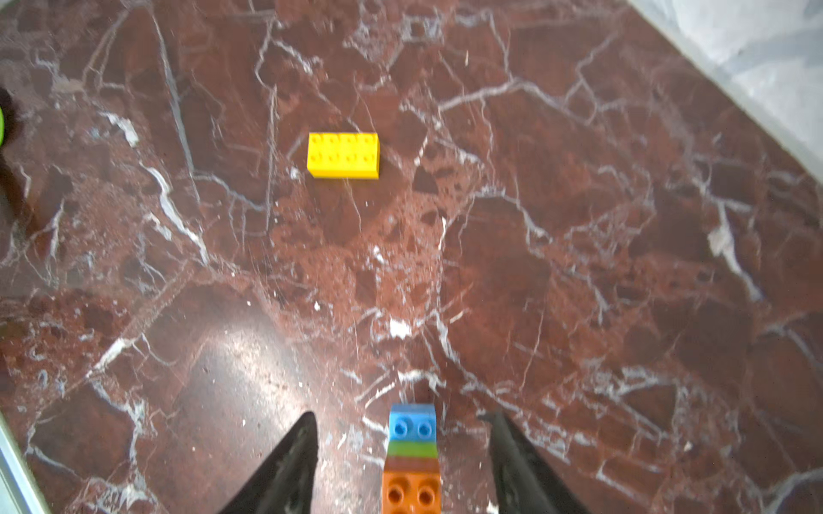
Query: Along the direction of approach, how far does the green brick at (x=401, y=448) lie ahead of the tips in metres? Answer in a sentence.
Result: Depth-wise, along the approach, the green brick at (x=401, y=448) lies in front of the fingers by 0.052 metres.
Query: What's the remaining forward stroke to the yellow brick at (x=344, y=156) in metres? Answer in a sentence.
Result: Along the tool axis, the yellow brick at (x=344, y=156) sits beyond the tool tip by 0.213 metres.
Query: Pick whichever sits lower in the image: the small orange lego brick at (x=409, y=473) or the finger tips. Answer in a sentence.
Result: The small orange lego brick at (x=409, y=473) is lower in the image.
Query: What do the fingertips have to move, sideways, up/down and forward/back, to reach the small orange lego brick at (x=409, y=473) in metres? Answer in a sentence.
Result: In the end effector's own frame, reaching the small orange lego brick at (x=409, y=473) takes a move of 0.004 metres right, 0.083 metres down and 0.031 metres forward.
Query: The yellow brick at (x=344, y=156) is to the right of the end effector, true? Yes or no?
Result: No
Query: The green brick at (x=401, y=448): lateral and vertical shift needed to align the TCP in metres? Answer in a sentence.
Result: You point straight at the green brick at (x=401, y=448) after moving 0.001 metres left and 0.094 metres down.
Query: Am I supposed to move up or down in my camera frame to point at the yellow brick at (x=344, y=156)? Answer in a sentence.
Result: As shown by the wrist cam, the gripper reaches the yellow brick at (x=344, y=156) in aim by moving up.
